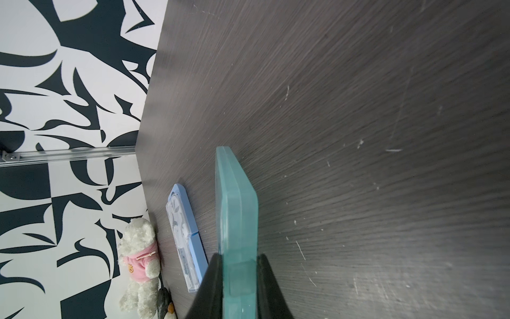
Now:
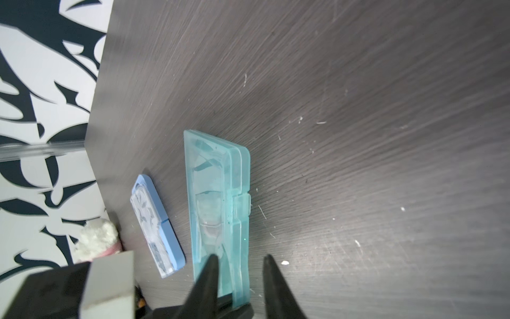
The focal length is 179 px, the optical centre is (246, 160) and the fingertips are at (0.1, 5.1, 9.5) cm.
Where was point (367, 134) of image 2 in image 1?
[477, 174]
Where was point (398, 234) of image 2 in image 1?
out of view
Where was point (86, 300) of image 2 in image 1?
out of view
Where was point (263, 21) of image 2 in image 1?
[313, 22]
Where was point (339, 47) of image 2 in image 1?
[431, 46]
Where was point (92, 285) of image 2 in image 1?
out of view
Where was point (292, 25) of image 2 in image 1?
[353, 23]
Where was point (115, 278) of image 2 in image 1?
out of view
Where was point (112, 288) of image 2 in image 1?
out of view
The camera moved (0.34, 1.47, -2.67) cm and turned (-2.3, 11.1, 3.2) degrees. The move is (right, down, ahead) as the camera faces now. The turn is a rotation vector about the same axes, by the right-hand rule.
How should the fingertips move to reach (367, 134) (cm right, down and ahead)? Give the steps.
Same point in image 1: (477, 174)
Lens distortion: small
With the camera's turn undone = (477, 174) rotated by (2.3, -11.1, -3.2) degrees = (402, 155)
Parallax in x = 402 − 367 = 35 px
Pixels from centre = 402 − 246 = 156 px
Depth = (focal length × move right − pixels from centre × move ahead) ÷ parallax = (179 × 0.34 − 156 × (-2.67)) ÷ 35 = (60.86 − (-416.52)) ÷ 35 = 477.38 ÷ 35 = 13.6 cm
Right of the camera = (x − centre x) × depth ÷ focal length = (367 − 246) × 13.6 ÷ 179 = 9.2 cm
Down from the camera = (y − centre y) × depth ÷ focal length = (134 − 160) × 13.6 ÷ 179 = -2.0 cm
From the fingertips = (right, down, depth) − fingertips = (9.2, -2.0, 13.6) − (0.1, 5.1, 9.5) = (9.1, -7.1, 4.1) cm
Would closing now pinch that exact spot? no
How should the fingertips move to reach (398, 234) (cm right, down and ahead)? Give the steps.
Same point in image 1: out of view, so can't triangulate
Depth ≈ 13.0 cm
Right of the camera ≈ 11.1 cm
Down from the camera ≈ 5.0 cm
From the fingertips = (right, down, depth) − fingertips = (11.1, 5.0, 13.0) − (0.1, 5.1, 9.5) = (11.0, -0.1, 3.5) cm
Would closing now pinch that exact spot? no
